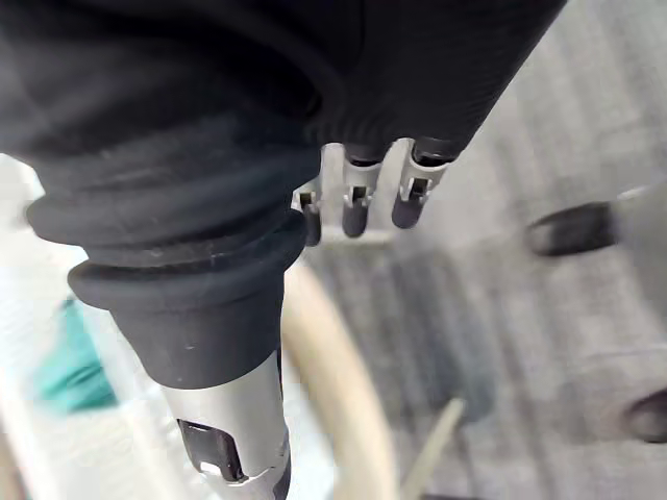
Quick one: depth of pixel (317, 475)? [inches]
Roughly 10.1 inches from the viewpoint.
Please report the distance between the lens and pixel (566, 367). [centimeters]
I'd say 52.1 centimeters.
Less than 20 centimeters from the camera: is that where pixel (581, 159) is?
No.
